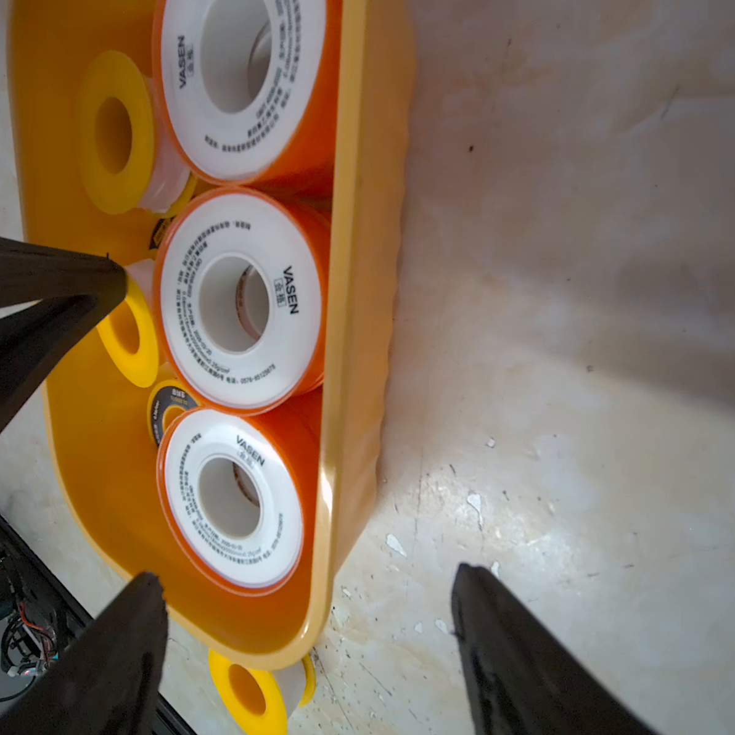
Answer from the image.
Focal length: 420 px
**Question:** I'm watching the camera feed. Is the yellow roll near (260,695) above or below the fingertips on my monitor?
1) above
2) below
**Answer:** 2) below

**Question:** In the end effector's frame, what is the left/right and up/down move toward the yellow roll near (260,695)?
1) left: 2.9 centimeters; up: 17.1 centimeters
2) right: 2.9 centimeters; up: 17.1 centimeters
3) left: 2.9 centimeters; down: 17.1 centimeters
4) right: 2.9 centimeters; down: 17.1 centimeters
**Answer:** 3) left: 2.9 centimeters; down: 17.1 centimeters

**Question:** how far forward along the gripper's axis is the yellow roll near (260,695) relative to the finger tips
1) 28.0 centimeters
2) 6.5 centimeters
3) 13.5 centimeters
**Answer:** 2) 6.5 centimeters

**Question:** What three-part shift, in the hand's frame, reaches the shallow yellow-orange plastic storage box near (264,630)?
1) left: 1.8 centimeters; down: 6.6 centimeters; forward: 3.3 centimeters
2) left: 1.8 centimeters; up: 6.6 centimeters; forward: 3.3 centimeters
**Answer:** 1) left: 1.8 centimeters; down: 6.6 centimeters; forward: 3.3 centimeters

